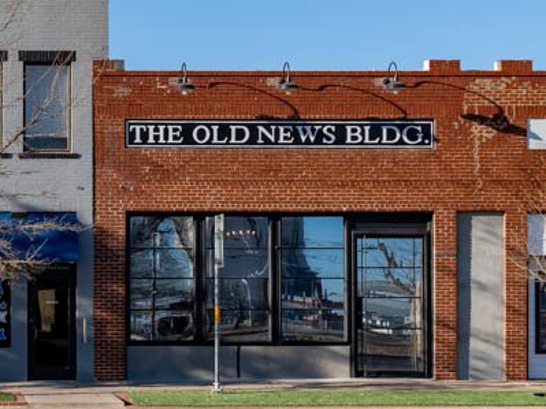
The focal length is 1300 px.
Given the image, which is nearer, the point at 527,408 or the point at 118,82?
the point at 527,408

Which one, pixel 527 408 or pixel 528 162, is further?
pixel 528 162

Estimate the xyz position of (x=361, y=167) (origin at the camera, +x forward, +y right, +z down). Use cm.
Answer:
(2575, 175, -73)

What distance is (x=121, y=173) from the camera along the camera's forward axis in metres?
25.5

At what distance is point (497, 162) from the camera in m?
26.0

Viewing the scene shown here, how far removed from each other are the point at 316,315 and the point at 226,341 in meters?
1.89

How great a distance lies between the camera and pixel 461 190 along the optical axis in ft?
85.0

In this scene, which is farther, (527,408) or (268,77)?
(268,77)

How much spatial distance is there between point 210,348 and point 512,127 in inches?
292

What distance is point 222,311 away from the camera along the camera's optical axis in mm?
25869

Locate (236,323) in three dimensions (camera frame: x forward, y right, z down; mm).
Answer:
(25850, -739, 2371)

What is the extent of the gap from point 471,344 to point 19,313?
354 inches

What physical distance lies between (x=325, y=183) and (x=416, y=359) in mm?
4004

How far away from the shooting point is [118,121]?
25.5 metres

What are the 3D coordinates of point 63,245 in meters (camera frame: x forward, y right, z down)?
(24.97, -4.05, 0.79)

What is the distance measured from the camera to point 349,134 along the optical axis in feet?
84.4

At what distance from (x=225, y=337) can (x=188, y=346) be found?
76cm

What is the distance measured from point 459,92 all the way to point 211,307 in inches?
257

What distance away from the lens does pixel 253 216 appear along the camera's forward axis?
85.0 ft

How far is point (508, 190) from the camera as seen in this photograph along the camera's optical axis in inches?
1023

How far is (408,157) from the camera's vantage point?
1018 inches
